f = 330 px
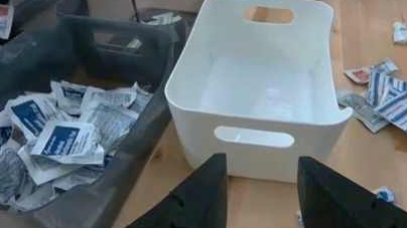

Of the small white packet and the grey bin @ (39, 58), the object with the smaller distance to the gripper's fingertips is the small white packet.
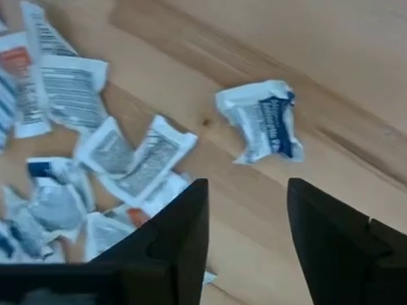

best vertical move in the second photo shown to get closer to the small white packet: up
